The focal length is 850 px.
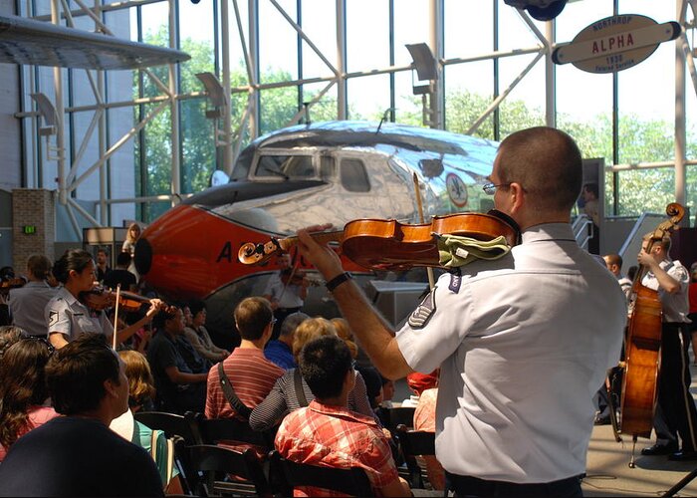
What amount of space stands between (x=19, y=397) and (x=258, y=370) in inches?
63.3

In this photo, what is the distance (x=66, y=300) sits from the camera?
522 cm

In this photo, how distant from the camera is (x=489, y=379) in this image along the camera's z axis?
212 centimetres

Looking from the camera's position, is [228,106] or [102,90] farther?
[102,90]

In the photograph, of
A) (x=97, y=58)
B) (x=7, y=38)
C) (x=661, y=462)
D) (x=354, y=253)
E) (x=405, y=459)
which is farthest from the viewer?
(x=97, y=58)

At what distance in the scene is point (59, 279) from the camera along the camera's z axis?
532 centimetres

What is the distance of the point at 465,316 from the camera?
2.11m

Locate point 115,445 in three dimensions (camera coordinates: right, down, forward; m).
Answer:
(-0.59, 0.50, 2.15)

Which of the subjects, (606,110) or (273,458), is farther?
(606,110)

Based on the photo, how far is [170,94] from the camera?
77.5 feet

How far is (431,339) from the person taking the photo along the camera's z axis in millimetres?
2119

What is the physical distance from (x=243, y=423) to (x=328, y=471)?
1.30 m

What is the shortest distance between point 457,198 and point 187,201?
3222 millimetres

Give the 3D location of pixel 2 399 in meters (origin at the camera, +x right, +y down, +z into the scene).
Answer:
(-1.37, 0.60, 3.36)

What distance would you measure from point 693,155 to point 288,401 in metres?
15.6

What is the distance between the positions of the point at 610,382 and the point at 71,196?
23.2m

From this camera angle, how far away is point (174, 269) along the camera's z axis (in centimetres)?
914

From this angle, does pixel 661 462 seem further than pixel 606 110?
No

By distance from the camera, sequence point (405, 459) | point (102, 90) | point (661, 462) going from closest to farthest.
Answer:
point (405, 459) < point (661, 462) < point (102, 90)

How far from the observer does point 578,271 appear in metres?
2.21

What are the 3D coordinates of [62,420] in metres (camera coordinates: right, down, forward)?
(-0.75, 0.45, 2.21)

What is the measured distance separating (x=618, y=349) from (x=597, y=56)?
16.6 ft

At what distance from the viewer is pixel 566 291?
216cm
